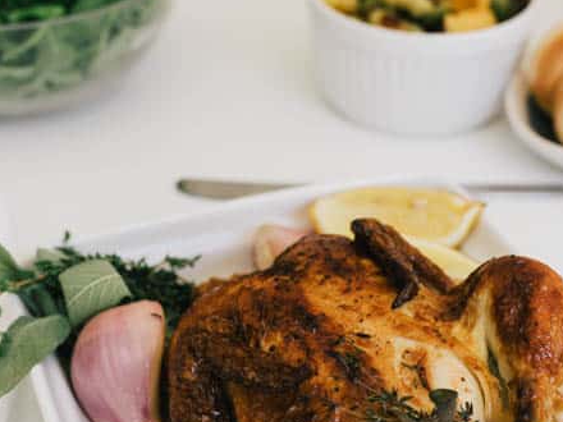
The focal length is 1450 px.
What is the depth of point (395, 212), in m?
0.64
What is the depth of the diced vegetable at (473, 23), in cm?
74.8
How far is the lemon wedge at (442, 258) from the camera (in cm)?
60.7
